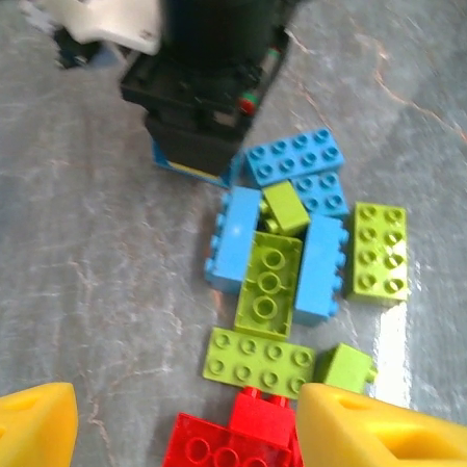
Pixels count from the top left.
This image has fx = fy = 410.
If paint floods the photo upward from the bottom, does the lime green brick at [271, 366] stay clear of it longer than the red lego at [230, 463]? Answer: yes
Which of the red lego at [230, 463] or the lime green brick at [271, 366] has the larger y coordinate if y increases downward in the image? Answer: the red lego
